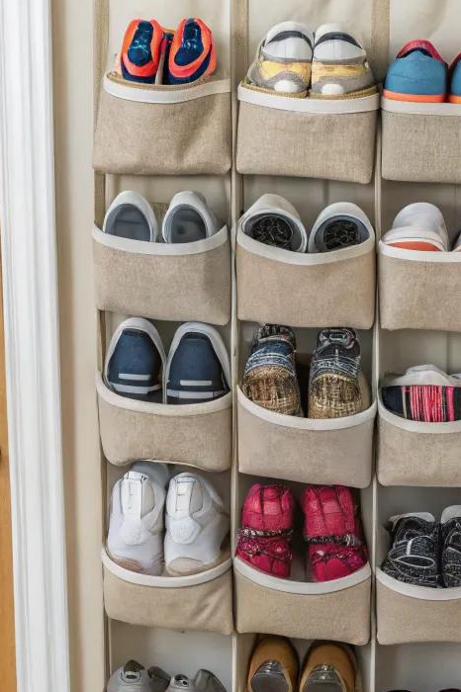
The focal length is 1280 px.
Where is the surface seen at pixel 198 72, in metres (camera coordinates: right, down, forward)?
(-0.04, -0.35, 1.68)

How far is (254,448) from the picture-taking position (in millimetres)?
1696

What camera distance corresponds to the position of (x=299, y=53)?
1.65 meters

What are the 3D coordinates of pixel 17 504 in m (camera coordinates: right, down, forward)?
(-0.31, 0.23, 1.86)

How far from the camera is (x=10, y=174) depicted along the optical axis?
1.81 m

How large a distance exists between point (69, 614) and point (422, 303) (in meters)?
0.70

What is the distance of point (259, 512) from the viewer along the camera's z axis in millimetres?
1728

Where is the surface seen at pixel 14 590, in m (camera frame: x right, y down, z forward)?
(-0.32, 0.36, 1.88)

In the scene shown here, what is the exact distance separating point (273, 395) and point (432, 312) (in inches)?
9.2

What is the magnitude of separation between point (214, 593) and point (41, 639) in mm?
297

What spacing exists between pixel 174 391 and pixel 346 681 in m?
0.47

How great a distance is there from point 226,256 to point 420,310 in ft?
0.90

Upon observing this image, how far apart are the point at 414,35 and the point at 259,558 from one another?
28.8 inches

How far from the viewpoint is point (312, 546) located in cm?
174

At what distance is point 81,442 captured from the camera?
6.11ft

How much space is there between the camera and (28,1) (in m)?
1.78

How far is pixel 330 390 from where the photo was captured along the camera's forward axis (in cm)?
166

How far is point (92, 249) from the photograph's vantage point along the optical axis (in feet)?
5.86
